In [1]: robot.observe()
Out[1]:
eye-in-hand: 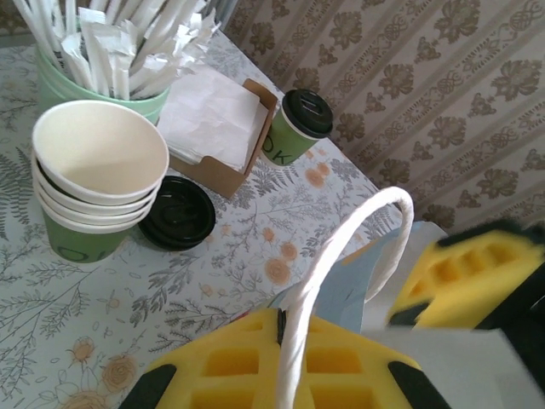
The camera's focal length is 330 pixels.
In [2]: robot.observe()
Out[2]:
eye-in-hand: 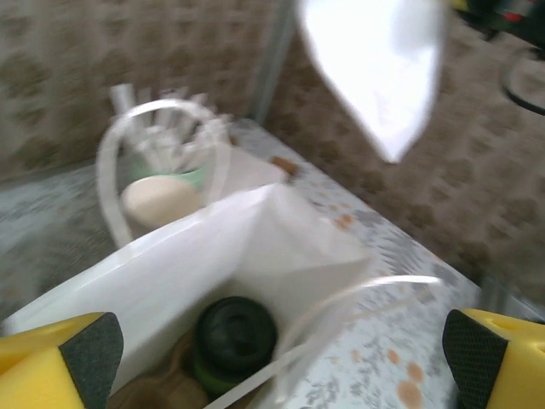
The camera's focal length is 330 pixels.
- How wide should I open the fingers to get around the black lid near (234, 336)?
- I'd say 8.1 cm.
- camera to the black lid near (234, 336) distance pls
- The depth is 33.2 cm.
